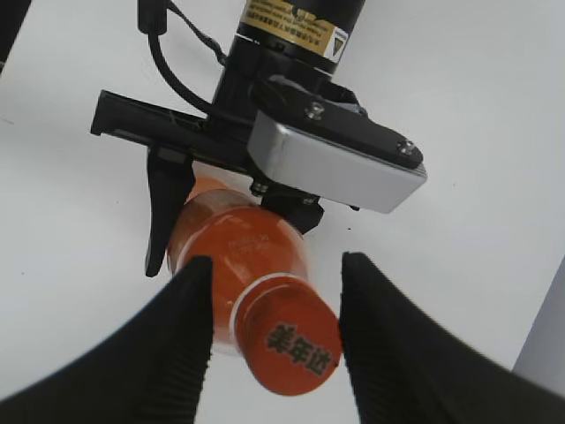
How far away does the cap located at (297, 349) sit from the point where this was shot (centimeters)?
Around 12.2 centimeters
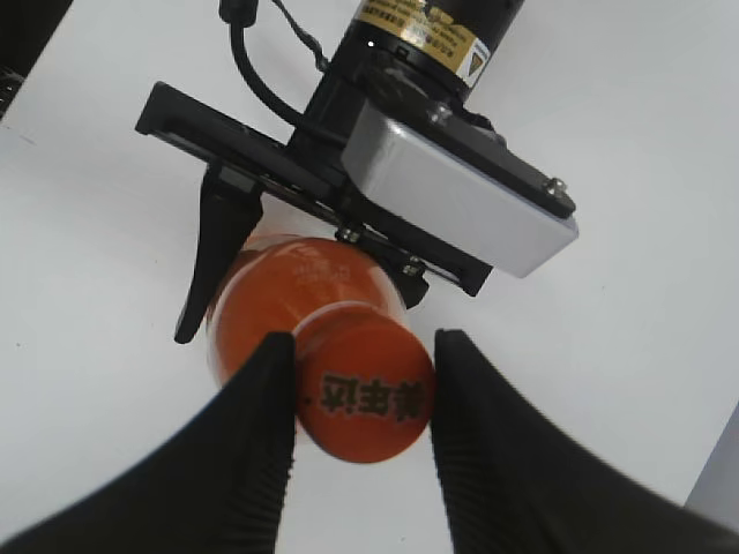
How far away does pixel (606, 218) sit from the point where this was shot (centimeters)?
Around 40.6 centimeters
